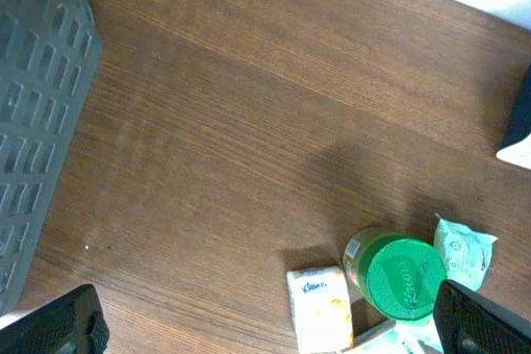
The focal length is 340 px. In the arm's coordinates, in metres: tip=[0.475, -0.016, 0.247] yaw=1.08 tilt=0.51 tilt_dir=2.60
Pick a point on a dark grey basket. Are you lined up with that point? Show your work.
Dark grey basket: pixel (18, 40)
Where the gripper would land: (262, 228)
Gap right in the picture: about -0.160 m
Gap up in the picture: about 0.131 m
Picture right, in the arm's axes = (cos(yaw), sin(yaw)) = (cos(1.08), sin(1.08)) = (0.471, 0.882)
Picture up, in the arm's axes = (-sin(yaw), cos(yaw)) = (-0.882, 0.471)
Move = gap right * picture right + gap up * picture up = -0.160 * (0.471, 0.882) + 0.131 * (-0.882, 0.471) = (-0.191, -0.079) m
New position = tip + move = (0.475, -0.016) + (-0.191, -0.079) = (0.284, -0.095) m
Length of the move = sqrt((-0.191)^2 + (-0.079)^2) = 0.207 m
Lined up (within 0.02 m)? 0.207 >= 0.02, so no
